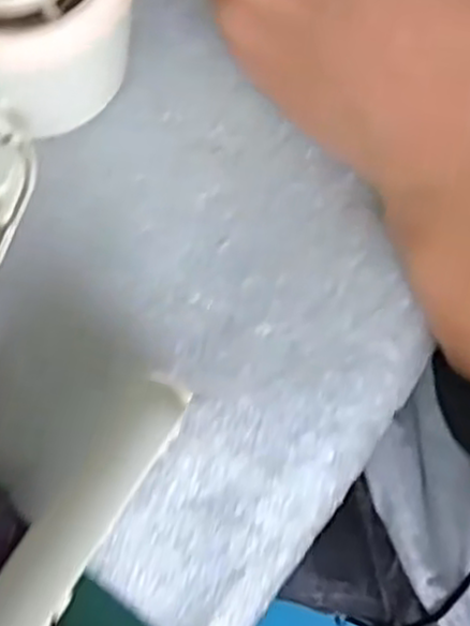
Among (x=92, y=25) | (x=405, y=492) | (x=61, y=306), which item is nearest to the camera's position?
(x=92, y=25)

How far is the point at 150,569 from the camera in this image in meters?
0.209

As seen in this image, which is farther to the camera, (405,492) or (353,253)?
(405,492)

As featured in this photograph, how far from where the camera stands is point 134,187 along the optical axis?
8.28 inches

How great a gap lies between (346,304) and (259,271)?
0.025m

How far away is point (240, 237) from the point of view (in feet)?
0.701

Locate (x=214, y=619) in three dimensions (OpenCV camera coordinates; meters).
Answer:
(-0.006, 0.075, 0.210)

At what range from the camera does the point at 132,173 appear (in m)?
0.210

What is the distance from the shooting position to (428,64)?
0.165m

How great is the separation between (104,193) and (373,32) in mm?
85

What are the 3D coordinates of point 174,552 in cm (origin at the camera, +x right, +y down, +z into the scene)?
(-1.6, 5.9, 20.9)

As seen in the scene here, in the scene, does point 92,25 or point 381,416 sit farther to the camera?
point 381,416

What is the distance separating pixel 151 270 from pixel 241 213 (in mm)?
29

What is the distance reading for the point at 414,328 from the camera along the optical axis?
0.712 feet

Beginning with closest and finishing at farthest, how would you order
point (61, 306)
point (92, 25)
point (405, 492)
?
1. point (92, 25)
2. point (61, 306)
3. point (405, 492)

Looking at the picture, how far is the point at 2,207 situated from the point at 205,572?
0.348 ft

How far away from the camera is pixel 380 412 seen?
0.216m

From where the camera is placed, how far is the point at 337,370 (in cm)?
21.4

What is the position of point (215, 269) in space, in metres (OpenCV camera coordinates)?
(-0.006, -0.012, 0.213)

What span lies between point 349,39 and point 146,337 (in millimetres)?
93

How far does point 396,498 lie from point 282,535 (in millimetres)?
199

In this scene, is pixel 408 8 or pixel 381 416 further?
pixel 381 416

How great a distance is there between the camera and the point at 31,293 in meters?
0.201
